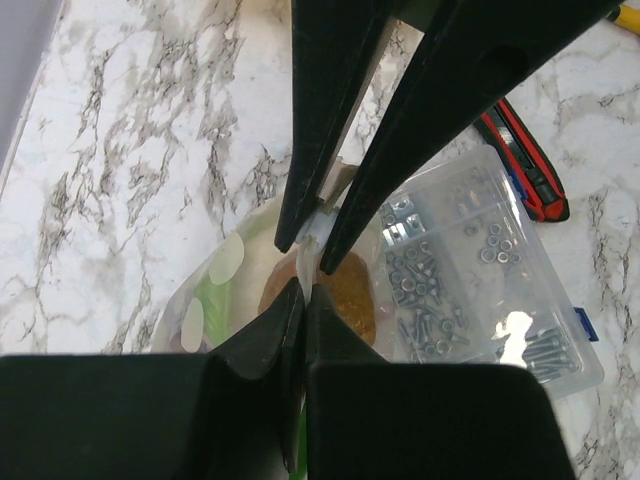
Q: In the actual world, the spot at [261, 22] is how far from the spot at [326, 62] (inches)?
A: 15.3 inches
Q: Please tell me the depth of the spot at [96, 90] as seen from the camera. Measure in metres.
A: 0.429 metres
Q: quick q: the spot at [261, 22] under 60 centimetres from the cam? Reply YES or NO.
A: YES
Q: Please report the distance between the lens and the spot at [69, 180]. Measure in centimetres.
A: 42.2 centimetres
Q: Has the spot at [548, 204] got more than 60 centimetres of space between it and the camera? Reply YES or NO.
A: NO
